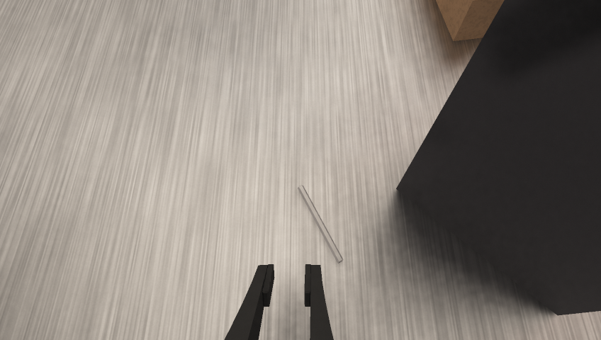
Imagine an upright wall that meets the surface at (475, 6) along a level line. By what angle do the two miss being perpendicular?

90°

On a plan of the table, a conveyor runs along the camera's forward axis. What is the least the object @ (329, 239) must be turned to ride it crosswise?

64°

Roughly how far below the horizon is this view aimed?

65°

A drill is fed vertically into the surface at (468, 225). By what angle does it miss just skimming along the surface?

0°

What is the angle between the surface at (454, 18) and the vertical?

0°

